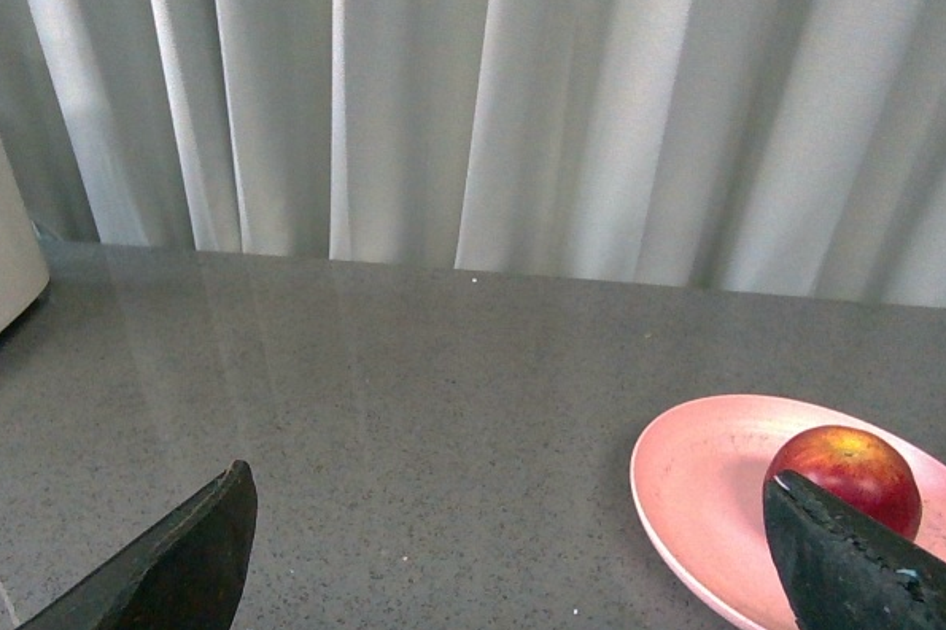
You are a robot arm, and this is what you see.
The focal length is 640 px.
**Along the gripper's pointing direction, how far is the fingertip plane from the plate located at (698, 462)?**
28.0 cm forward.

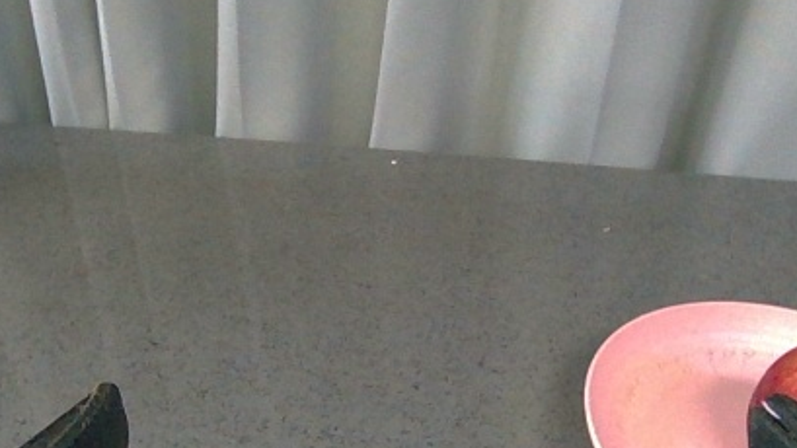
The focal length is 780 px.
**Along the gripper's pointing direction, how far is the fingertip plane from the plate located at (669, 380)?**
28.2 cm forward.

